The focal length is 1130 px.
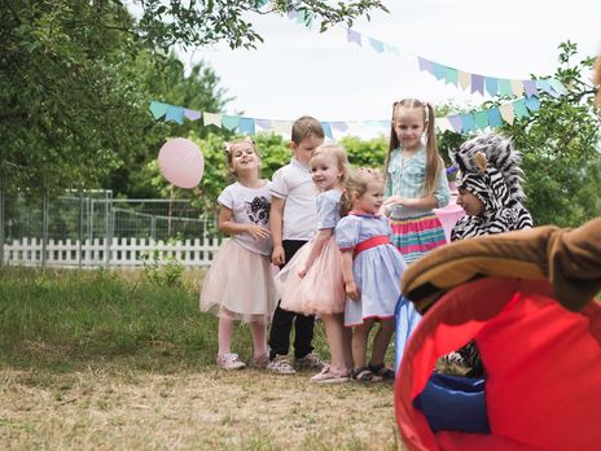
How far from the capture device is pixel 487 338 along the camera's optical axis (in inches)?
173

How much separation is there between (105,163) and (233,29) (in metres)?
10.1

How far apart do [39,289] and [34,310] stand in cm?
230

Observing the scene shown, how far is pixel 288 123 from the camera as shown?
1353 centimetres

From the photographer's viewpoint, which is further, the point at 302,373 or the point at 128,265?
the point at 128,265

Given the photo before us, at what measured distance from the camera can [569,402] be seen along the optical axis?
13.4 feet

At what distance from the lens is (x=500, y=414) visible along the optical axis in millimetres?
4387

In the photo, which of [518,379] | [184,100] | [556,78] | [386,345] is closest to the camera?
[518,379]

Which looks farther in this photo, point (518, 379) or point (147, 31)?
point (147, 31)

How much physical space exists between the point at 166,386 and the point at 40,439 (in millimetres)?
1791

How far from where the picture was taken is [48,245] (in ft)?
75.8

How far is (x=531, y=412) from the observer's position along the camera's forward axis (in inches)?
168

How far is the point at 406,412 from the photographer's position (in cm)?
371

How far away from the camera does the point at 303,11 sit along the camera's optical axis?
352 inches

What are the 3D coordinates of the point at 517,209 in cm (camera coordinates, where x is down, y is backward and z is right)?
(-9, -626, 122)

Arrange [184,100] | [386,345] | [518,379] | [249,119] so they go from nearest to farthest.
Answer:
[518,379], [386,345], [249,119], [184,100]

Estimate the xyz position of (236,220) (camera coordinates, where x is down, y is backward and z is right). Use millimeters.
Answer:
(-29, -7307, -412)

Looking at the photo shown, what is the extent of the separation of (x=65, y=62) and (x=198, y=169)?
2.76 meters

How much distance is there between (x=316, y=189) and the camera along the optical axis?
7.31 metres

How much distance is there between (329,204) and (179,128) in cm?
3084

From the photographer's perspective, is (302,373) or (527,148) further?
(527,148)

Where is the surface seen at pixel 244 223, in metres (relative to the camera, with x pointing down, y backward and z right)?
(-0.01, -7.27, -0.36)

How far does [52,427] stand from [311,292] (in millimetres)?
2086
